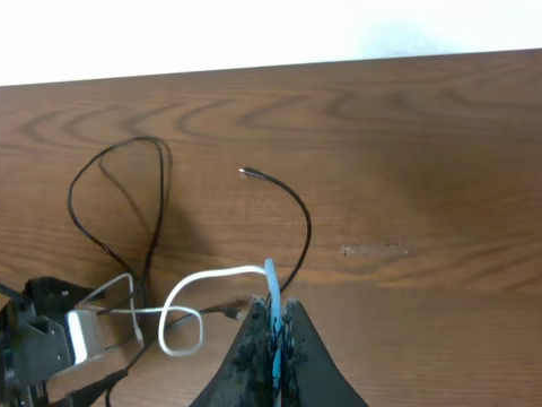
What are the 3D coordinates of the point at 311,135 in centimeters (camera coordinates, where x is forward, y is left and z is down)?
(53.9, -5.9, -10.0)

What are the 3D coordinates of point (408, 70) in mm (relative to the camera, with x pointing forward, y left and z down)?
(553, -208, -201)

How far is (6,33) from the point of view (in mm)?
574

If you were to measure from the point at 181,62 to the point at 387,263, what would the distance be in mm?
455

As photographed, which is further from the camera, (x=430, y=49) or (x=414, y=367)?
(x=430, y=49)

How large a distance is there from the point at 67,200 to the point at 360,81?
49.0 cm

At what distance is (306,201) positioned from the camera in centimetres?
50.1

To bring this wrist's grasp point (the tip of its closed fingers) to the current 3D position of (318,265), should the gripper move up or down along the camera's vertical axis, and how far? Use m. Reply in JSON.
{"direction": "down", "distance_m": 0.043}

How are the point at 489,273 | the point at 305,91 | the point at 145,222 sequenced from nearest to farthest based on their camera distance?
the point at 489,273
the point at 145,222
the point at 305,91

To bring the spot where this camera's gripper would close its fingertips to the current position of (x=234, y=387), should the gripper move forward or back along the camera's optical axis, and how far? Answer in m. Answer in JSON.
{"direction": "back", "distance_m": 0.034}

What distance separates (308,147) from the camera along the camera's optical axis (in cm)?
53.1

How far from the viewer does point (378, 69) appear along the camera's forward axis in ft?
1.842

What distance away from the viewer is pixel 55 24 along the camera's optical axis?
54.9 centimetres

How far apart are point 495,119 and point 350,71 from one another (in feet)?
0.706

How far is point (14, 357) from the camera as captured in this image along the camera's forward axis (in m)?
0.309

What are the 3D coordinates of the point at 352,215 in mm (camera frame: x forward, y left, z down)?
(483, -107, 15)

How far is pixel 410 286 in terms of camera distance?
43.8 cm

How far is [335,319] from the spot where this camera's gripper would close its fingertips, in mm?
366

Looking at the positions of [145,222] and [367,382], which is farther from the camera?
[145,222]

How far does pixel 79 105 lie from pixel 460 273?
649mm

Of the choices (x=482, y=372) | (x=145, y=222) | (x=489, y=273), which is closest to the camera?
(x=482, y=372)

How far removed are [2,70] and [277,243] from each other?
604 mm

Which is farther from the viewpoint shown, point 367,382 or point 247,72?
point 247,72

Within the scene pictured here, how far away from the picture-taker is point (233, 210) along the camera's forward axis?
0.513 metres

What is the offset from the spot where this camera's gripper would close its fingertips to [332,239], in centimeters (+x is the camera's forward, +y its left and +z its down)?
(38.0, -8.0, 1.2)

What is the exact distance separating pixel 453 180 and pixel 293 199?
0.211 meters

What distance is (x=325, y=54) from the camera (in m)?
0.571
